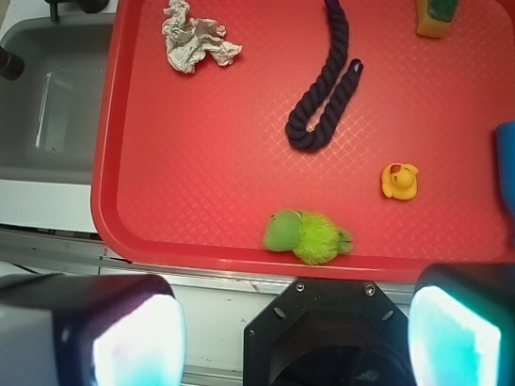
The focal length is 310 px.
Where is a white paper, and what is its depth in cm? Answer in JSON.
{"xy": [194, 36], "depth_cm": 28.6}
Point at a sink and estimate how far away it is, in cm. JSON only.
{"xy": [47, 121], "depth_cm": 31.0}
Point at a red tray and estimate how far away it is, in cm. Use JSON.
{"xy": [141, 244], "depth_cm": 28.1}
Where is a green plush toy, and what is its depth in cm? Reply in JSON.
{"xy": [307, 234], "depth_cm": 25.4}
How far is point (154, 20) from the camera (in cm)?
30.6
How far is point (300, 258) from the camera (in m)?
0.260
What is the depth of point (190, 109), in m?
0.296
